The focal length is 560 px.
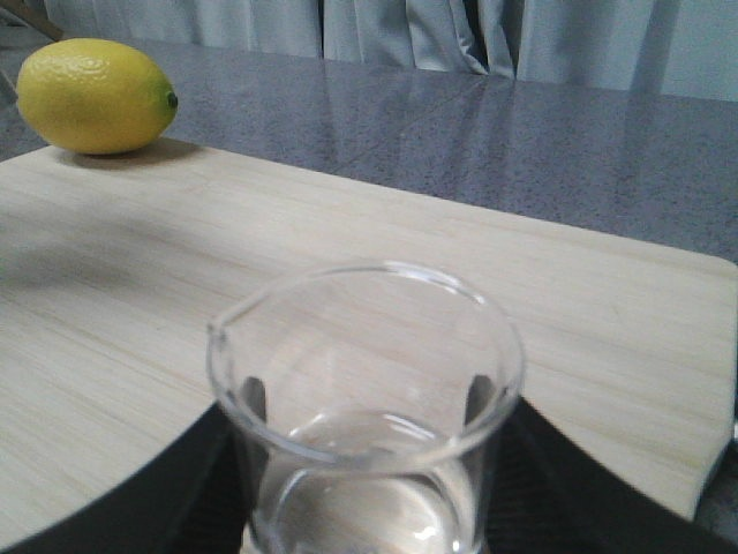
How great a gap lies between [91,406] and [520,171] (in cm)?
28.0

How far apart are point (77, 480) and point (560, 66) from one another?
53.6cm

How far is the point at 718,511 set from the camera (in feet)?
0.488

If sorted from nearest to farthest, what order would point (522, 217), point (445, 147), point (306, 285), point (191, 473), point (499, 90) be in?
point (191, 473), point (306, 285), point (522, 217), point (445, 147), point (499, 90)

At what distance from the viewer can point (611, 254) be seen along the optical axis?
0.229 meters

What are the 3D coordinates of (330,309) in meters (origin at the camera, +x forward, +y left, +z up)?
(0.126, 0.010, -0.010)

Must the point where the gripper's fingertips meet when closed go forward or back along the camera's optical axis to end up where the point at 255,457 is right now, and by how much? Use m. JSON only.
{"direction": "back", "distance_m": 0.021}

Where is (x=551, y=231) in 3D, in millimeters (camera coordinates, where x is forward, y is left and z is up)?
(247, -78, 15)

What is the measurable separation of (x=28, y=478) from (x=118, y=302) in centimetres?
7.7

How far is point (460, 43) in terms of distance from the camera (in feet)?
1.874

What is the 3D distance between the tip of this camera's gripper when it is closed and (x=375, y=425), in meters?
0.008

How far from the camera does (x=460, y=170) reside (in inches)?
14.21

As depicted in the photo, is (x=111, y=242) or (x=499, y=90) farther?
(x=499, y=90)

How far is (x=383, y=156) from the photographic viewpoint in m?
0.386

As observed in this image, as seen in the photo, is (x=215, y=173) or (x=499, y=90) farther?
(x=499, y=90)

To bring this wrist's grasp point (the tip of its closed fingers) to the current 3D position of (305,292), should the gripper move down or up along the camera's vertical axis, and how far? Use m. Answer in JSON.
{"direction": "up", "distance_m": 0.026}

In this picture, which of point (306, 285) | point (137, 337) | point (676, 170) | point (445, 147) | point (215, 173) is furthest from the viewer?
point (445, 147)

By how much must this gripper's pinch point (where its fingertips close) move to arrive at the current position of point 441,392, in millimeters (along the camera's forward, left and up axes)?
(10, -15, 3)

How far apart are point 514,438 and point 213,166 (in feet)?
0.886

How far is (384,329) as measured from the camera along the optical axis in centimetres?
12.7

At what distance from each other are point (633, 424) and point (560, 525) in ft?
0.307

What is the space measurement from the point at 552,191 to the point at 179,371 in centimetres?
23.9

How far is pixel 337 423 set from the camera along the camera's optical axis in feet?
0.406

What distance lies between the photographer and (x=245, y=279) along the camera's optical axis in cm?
21.8

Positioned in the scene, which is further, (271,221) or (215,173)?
(215,173)

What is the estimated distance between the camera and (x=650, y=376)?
168 mm

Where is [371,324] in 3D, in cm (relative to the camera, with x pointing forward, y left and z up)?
(12.7, 0.0, -1.3)
